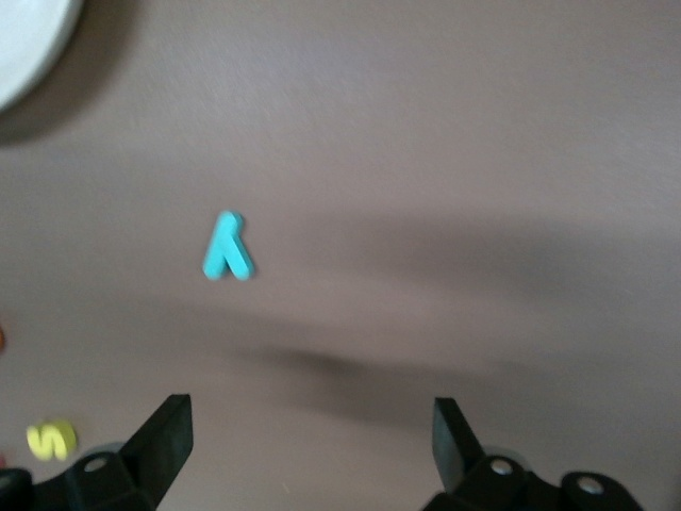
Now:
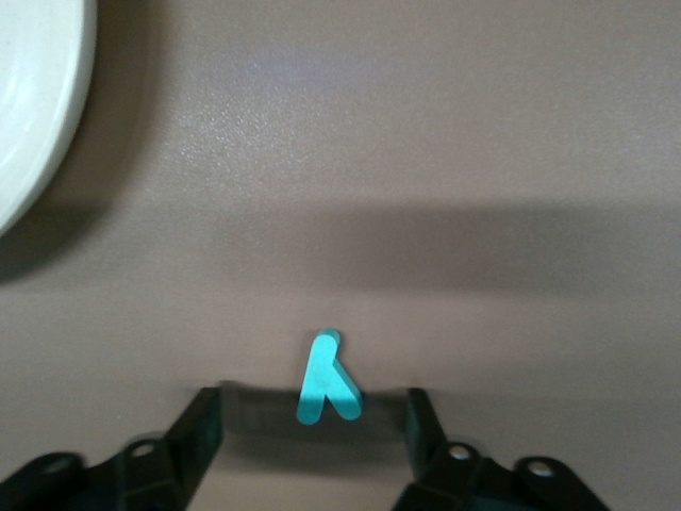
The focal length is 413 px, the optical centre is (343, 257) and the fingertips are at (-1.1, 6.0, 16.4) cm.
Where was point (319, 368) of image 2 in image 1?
[222, 237]
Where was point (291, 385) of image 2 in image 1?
[202, 250]
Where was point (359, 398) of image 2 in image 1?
[250, 268]
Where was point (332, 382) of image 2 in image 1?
[231, 250]
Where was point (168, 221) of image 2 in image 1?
[131, 117]
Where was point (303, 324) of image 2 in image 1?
[217, 206]
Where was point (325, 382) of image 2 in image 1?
[225, 249]
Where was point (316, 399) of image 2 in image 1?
[216, 258]
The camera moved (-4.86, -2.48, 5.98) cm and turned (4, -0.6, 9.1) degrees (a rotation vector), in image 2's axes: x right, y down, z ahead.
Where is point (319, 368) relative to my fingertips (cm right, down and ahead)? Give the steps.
Match in image 1: (222, 237)
Lens distortion: small
With the camera's turn undone = (222, 237) rotated by (-4, 0.6, -9.1) degrees = (227, 285)
Disparity in x = 227 - 319 = -92 px
Pixels from centre = 227 - 343 = -116 px
Depth = (focal length * move right - pixels from centre * move ahead) / disparity = (413 * (-4.86) - (-116) * 5.98) / (-92) = (-2007.18 - (-693.68)) / (-92) = -1313.5 / (-92) = 14.3 cm
Right of the camera = (x - centre x) * depth / focal length = (319 - 343) * 14.3 / 413 = -0.8 cm
Down from the camera = (y - centre y) * depth / focal length = (368 - 257) * 14.3 / 413 = 3.8 cm
From the fingertips = (right, down, depth) - fingertips = (-0.8, 3.8, 14.3) - (-1.1, 6.0, 16.4) = (0.3, -2.2, -2.1) cm
Is that point where the fingertips would close? no
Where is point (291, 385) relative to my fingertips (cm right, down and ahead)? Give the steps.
Match in image 1: (202, 250)
Lens distortion: small
With the camera's turn undone = (202, 250) rotated by (-4, 0.6, -9.1) degrees = (209, 301)
Disparity in y = 301 - 385 = -84 px
Pixels from centre = 301 - 257 = 44 px
Depth = (focal length * move down - pixels from centre * move ahead) / disparity = (413 * (-2.48) - 44 * 5.98) / (-84) = (-1024.24 - 263.12) / (-84) = -1287.36 / (-84) = 15.3 cm
Right of the camera = (x - centre x) * depth / focal length = (291 - 343) * 15.3 / 413 = -1.9 cm
Down from the camera = (y - centre y) * depth / focal length = (385 - 257) * 15.3 / 413 = 4.7 cm
From the fingertips = (right, down, depth) - fingertips = (-1.9, 4.7, 15.3) - (-1.1, 6.0, 16.4) = (-0.8, -1.3, -1.1) cm
Is that point where the fingertips would close? maybe
